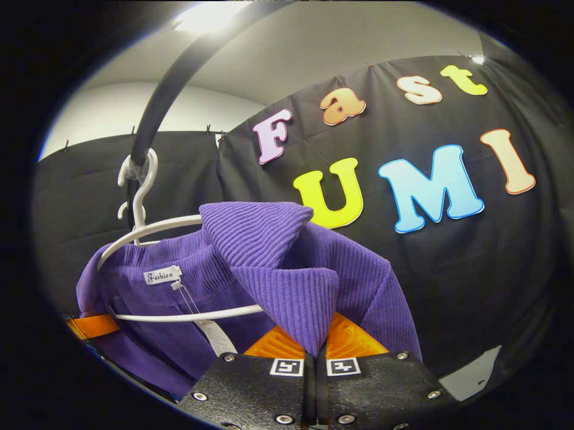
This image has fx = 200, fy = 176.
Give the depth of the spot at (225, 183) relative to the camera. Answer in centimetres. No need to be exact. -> 133
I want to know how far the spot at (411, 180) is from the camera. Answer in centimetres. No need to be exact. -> 67
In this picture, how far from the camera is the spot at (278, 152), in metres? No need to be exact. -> 1.12
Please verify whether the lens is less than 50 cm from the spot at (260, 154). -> no
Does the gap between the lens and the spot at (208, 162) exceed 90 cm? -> yes
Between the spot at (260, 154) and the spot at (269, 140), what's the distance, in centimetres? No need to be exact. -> 12
